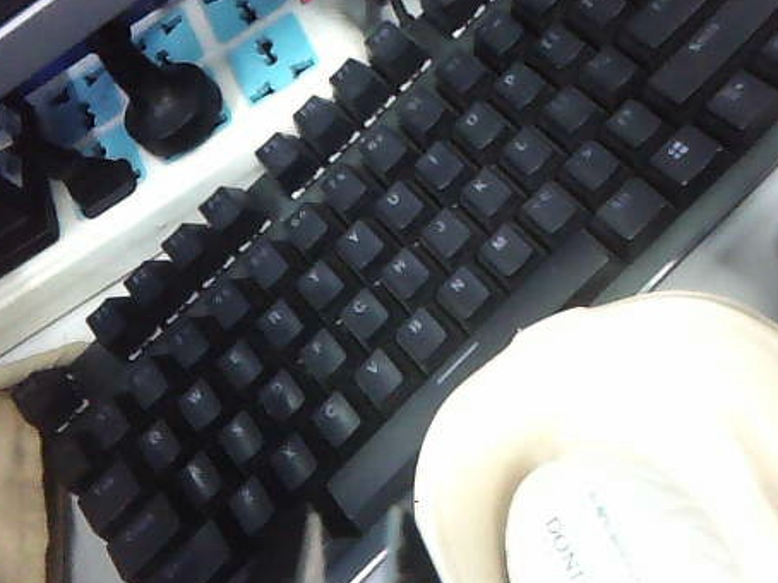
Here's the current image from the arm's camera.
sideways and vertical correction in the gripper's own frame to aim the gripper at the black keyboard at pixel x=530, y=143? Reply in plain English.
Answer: In the gripper frame, pointing the fingers straight at the black keyboard at pixel x=530, y=143 calls for a shift of 4.1 cm to the right and 2.6 cm down.
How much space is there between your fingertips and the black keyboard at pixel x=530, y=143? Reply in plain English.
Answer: From the end effector fingertips to the black keyboard at pixel x=530, y=143 it is 17.7 cm.
